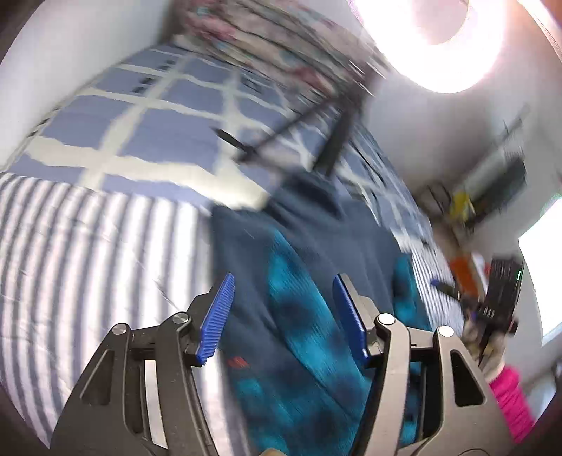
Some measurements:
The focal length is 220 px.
[request] how far apart the surface at x=191, y=70 and the surface at x=249, y=335
Give it in cm. Leave out the unit.
[reply] 50.5
[request] camera to the surface at x=243, y=59 distance pls
Give it in cm. Leave out the unit.
[reply] 52.1
[request] Length of the straight line joining the surface at x=185, y=149 and the surface at x=243, y=266? Give it in cm. Leave out the unit.
[reply] 15.7
[request] What's the range from the camera to the surface at x=211, y=51? Give it in cm. Leave out the unit.
[reply] 47.2
